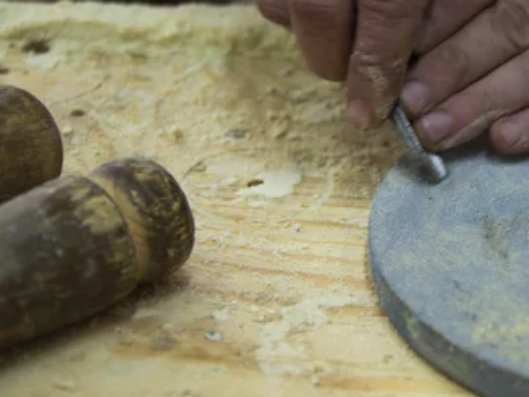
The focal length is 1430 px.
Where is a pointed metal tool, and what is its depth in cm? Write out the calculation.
Position in the image: (418, 148)
Opposite edges: (393, 107), (440, 180)
Span in the image = √((440 - 393)² + (180 - 107)²) = 87 px
Actual span ≈ 3.1 cm
Distance = focal length · actual span / span in the image = 1430 · 3.1 / 87 = 51.0 cm
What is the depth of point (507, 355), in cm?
43.3
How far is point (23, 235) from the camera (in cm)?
43.2
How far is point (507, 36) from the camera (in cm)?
51.7
